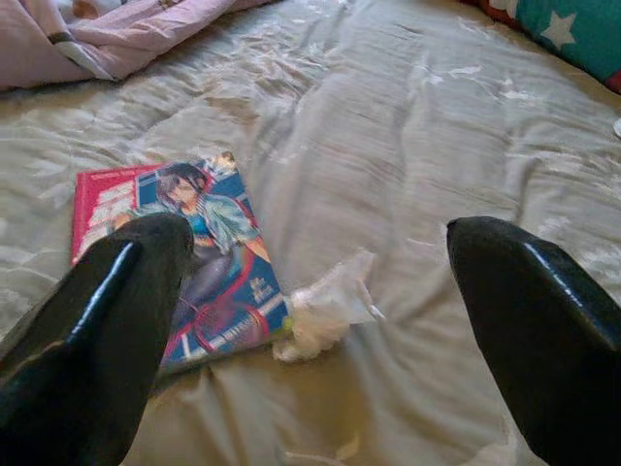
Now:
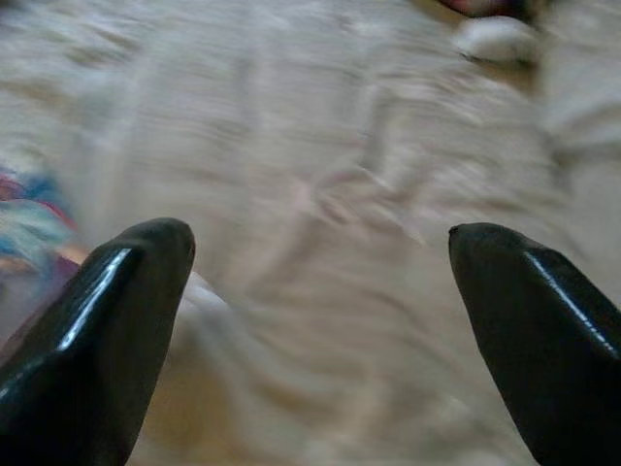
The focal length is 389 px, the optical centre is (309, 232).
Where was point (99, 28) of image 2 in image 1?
[285, 65]
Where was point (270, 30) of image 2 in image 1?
[429, 87]
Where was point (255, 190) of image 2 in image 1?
[407, 230]
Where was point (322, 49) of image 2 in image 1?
[477, 111]
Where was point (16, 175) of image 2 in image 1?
[220, 175]
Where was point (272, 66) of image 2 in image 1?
[429, 120]
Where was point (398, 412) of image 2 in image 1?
out of view
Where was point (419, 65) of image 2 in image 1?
[574, 142]
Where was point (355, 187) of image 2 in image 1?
hidden
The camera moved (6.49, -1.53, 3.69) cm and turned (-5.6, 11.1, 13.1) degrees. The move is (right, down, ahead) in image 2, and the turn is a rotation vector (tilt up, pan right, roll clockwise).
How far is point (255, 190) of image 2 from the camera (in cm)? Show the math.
Match in image 1: (407, 230)
Lens distortion: small
With the camera's turn undone = (407, 230) rotated by (5.6, -11.1, -13.1) degrees = (323, 179)
Parallax in x = 323 − 255 = 68 px
Pixels from centre = 323 − 309 = 14 px
Depth = (focal length × move right − pixels from centre × move ahead) ÷ parallax = (389 × 6.49 − 14 × 3.69) ÷ 68 = (2524.61 − 51.66) ÷ 68 = 2472.95 ÷ 68 = 36.4 cm
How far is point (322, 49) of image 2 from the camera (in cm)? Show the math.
Match in image 1: (477, 111)
Lens distortion: small
With the camera's turn undone = (477, 111) rotated by (5.6, -11.1, -13.1) degrees = (364, 50)
Parallax in x = 364 − 322 = 42 px
Pixels from centre = 364 − 309 = 55 px
Depth = (focal length × move right − pixels from centre × move ahead) ÷ parallax = (389 × 6.49 − 55 × 3.69) ÷ 42 = (2524.61 − 202.95) ÷ 42 = 2321.66 ÷ 42 = 55.3 cm
